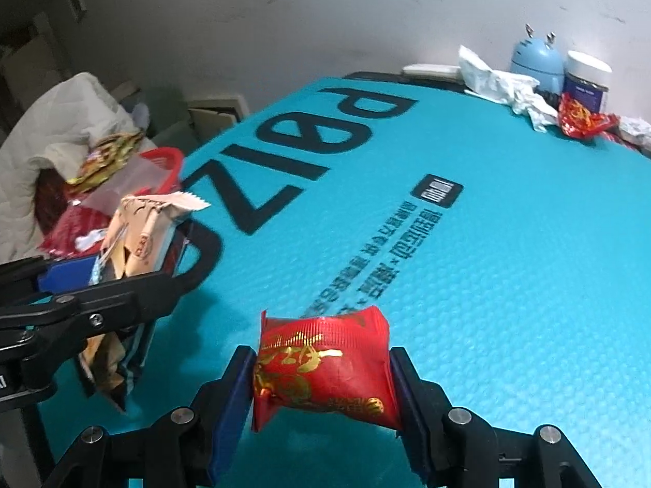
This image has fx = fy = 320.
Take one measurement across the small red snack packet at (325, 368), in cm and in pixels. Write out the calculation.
True size ≈ 4.6 cm
Opposite edges: (254, 369), (390, 368)
Size in pixels = sqrt((390 - 254)^2 + (369 - 368)^2) = 136 px
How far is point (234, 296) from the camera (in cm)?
22.7
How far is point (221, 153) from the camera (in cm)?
38.2
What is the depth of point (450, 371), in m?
0.16
